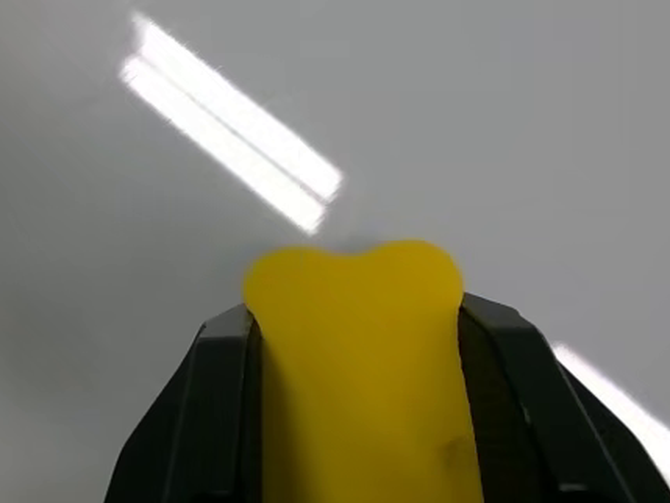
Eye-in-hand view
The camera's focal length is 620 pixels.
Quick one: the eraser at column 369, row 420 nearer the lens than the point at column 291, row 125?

yes

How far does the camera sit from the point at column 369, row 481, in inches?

Looks like 3 in.

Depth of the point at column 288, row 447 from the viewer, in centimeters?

Its depth is about 8 cm.

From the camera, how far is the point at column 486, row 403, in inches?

I'd estimate 3 in.

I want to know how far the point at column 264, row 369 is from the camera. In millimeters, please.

Somewhere near 88 mm.

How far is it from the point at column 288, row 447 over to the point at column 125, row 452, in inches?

Estimated: 1 in.

